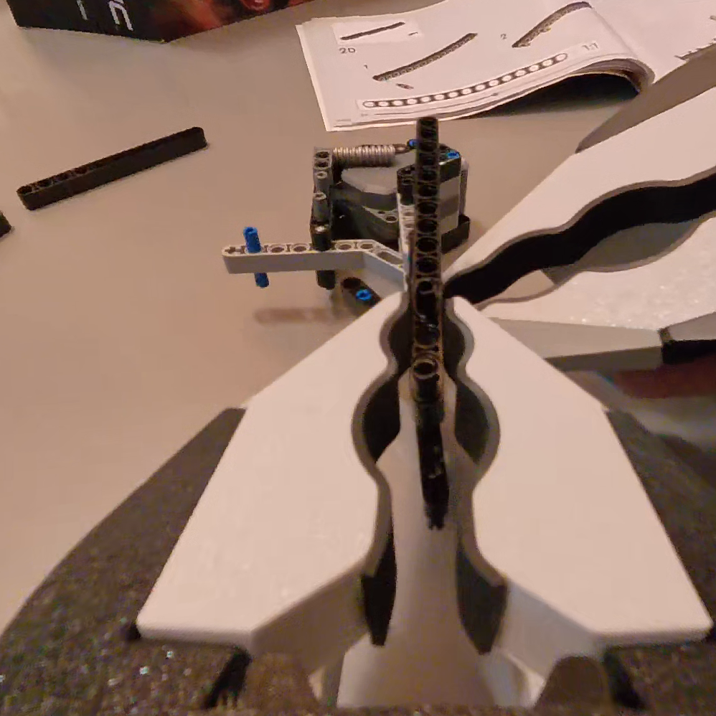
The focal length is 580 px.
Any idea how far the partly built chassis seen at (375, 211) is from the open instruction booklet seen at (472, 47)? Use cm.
about 20cm

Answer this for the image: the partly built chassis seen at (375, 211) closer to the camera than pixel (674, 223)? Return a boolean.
false

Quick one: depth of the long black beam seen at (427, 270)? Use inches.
about 6in

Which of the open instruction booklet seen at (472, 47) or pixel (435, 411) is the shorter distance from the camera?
pixel (435, 411)

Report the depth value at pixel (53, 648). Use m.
about 0.07m

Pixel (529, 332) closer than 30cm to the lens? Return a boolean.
true

